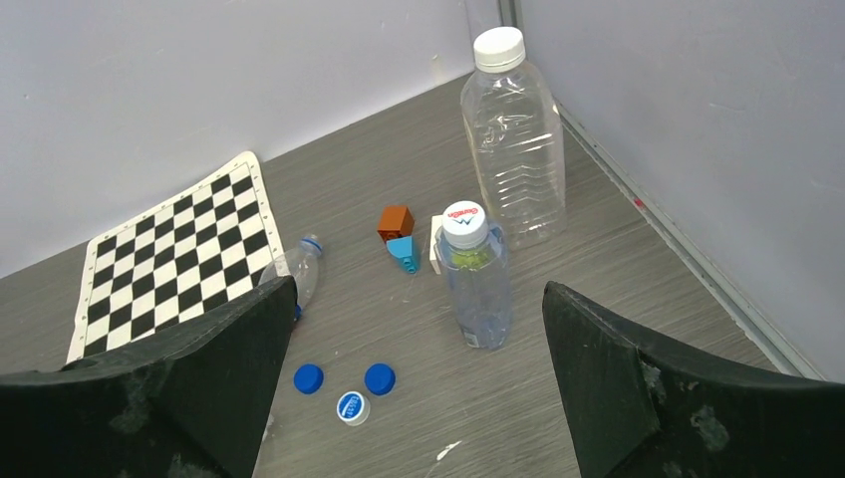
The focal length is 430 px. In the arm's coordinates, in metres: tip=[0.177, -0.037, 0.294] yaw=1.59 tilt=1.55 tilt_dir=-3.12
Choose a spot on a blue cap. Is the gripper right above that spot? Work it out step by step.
Blue cap: pixel (380, 377)
Spot straight below the gripper: (523, 461)
Gap right in the image ≈ -0.130 m
Gap up in the image ≈ 0.082 m
Image right, in the arm's axes = (cos(yaw), sin(yaw)) = (cos(1.59), sin(1.59)) = (-0.019, 1.000)
Image up, in the arm's axes = (-sin(yaw), cos(yaw)) = (-1.000, -0.019)
Move = gap right × image right + gap up × image up = -0.130 × (-0.019, 1.000) + 0.082 × (-1.000, -0.019) = (-0.080, -0.132) m
Goal = tip + move = (0.177, -0.037) + (-0.080, -0.132) = (0.097, -0.169) m
Length of the move = √((-0.080)² + (-0.132)²) = 0.154 m
Lined up (within 0.02 m)? 0.154 ≥ 0.02, so no
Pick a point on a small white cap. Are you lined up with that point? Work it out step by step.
Small white cap: pixel (500, 44)
Spot straight below the gripper: (523, 461)
Gap right in the image ≈ 0.047 m, ignoring height (the point only appears left of the landing spot because of the viewpoint)
Gap up in the image ≈ 0.252 m
Image right, in the arm's axes = (cos(yaw), sin(yaw)) = (cos(1.59), sin(1.59)) = (-0.019, 1.000)
Image up, in the arm's axes = (-sin(yaw), cos(yaw)) = (-1.000, -0.019)
Move = gap right × image right + gap up × image up = 0.047 × (-0.019, 1.000) + 0.252 × (-1.000, -0.019) = (-0.253, 0.042) m
Goal = tip + move = (0.177, -0.037) + (-0.253, 0.042) = (-0.076, 0.005) m
Length of the move = √((-0.253)² + 0.042²) = 0.256 m
Lined up (within 0.02 m)? 0.256 ≥ 0.02, so no
